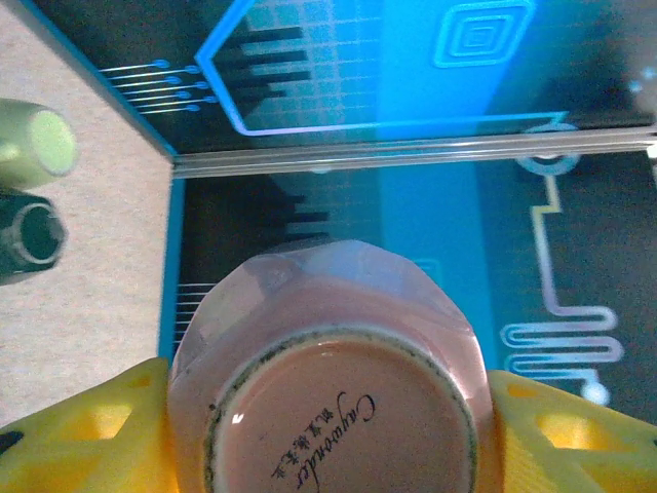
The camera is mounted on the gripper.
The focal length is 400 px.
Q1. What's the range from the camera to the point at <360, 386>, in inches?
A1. About 2.9 inches.

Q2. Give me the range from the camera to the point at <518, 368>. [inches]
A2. About 27.7 inches.

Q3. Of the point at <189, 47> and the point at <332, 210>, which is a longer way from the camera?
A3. The point at <332, 210>.

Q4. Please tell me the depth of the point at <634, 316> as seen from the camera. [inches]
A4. About 27.6 inches.

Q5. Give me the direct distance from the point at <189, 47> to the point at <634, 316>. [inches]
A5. About 33.5 inches.

